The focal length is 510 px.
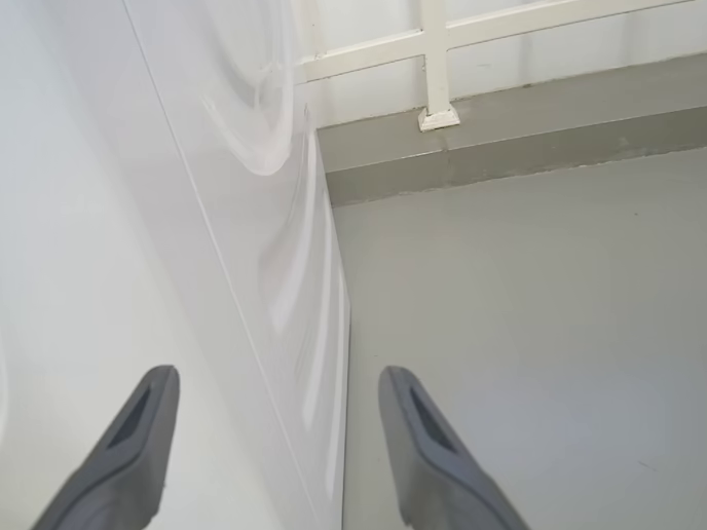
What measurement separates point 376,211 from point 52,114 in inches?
30.28

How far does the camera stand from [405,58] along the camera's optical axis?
860 millimetres

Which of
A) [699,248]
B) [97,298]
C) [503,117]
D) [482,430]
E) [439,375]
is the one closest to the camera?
[97,298]

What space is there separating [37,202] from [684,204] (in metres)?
0.800

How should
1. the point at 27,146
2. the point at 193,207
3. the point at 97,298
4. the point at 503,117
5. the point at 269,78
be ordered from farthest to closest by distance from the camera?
the point at 503,117 → the point at 269,78 → the point at 193,207 → the point at 97,298 → the point at 27,146

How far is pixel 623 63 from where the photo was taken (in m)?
0.983

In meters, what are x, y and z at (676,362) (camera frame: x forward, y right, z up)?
(0.537, 0.311, -0.096)

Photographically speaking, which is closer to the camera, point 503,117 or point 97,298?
point 97,298

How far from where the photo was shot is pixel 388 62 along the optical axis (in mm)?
861

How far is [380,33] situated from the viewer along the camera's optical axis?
0.855 metres

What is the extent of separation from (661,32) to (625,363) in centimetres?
68.3

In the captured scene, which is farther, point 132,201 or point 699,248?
point 699,248

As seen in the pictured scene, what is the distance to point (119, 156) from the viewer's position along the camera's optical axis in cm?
14.3

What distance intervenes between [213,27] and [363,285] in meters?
0.512

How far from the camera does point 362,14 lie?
84.0cm

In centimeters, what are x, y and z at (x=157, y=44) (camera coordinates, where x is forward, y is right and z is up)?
(17.3, -6.9, 7.8)

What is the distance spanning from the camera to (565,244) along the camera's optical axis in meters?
0.720

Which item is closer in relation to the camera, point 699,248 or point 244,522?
point 244,522

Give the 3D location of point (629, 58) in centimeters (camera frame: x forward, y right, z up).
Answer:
(97.9, 47.4, 35.9)

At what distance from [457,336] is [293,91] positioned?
341mm

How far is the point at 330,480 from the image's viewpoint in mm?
399

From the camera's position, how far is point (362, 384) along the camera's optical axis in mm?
577

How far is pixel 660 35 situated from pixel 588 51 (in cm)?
11.4
